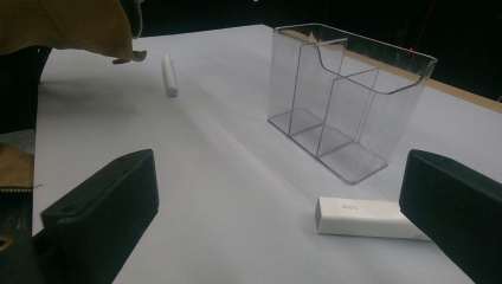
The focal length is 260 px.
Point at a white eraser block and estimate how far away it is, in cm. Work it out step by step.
Location: (353, 217)
Endpoints: (371, 235), (373, 200)
Apparent size = sqrt((373 - 371)^2 + (235 - 200)^2) = 35 px
Physical size ≈ 2.4 cm
Distance = focal length * physical size / apparent size = 260 * 2.4 / 35 = 17.8 cm
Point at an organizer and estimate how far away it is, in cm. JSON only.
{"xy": [347, 79], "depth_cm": 18.6}
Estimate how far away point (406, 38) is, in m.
1.87
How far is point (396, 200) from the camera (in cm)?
20.8
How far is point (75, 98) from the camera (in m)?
0.33
